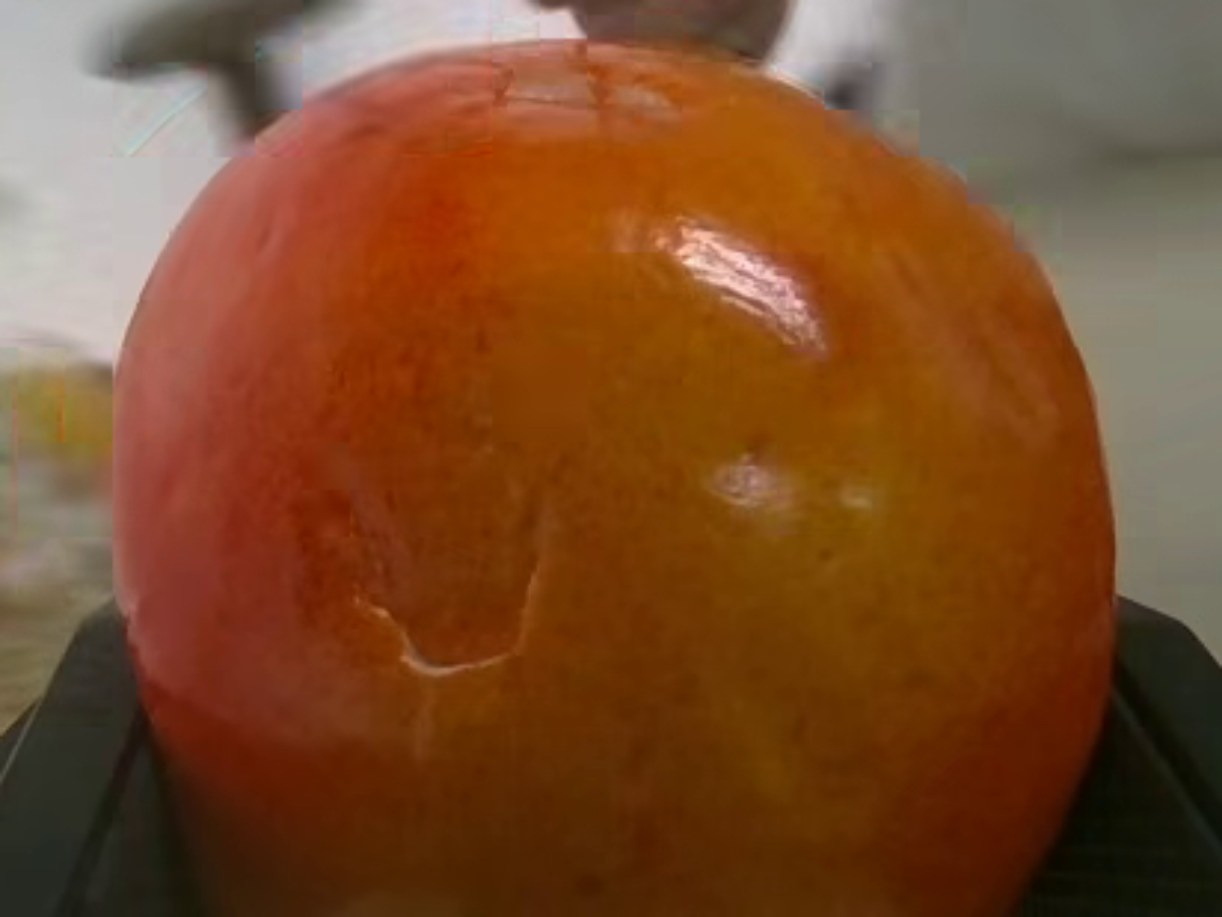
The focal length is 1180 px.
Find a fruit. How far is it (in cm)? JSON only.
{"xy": [615, 505], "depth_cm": 6.0}
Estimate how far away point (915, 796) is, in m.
0.064
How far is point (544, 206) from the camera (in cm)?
6.4
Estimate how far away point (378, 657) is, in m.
0.062
